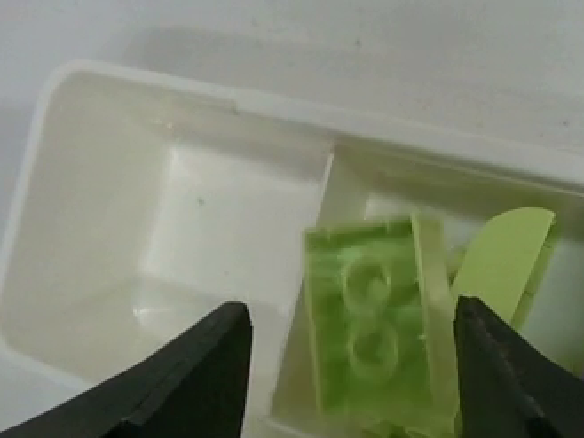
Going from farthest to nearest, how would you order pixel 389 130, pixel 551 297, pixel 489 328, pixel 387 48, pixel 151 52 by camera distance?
pixel 151 52, pixel 387 48, pixel 551 297, pixel 389 130, pixel 489 328

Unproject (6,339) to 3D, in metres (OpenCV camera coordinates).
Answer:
(-0.090, 0.038, 0.233)

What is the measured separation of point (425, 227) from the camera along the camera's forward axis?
19.3cm

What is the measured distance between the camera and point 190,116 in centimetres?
24.0

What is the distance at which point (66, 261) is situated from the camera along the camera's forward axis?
25.2 centimetres

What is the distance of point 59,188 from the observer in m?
0.24

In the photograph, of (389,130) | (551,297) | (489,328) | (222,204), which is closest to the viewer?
(489,328)

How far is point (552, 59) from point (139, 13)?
168 mm

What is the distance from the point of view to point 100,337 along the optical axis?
26.4 centimetres

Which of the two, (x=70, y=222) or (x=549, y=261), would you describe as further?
(x=70, y=222)

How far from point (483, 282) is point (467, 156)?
0.04m

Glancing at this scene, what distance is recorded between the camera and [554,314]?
0.21m

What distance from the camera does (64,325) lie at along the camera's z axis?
25.3cm

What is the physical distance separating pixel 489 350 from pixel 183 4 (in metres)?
0.22

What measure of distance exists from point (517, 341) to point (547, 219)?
81 millimetres

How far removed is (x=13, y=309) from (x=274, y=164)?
0.325 ft

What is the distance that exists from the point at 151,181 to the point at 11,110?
0.09 meters

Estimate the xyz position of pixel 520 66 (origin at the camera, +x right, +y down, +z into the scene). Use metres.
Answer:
(0.076, -0.051, 0.227)

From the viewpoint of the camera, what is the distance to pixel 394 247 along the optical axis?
20.1 cm

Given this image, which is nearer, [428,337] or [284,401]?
[428,337]

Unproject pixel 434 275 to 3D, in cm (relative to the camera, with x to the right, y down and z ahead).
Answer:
(4.1, 1.6, 19.8)

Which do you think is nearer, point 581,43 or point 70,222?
point 581,43

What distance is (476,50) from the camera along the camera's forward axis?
0.767 ft
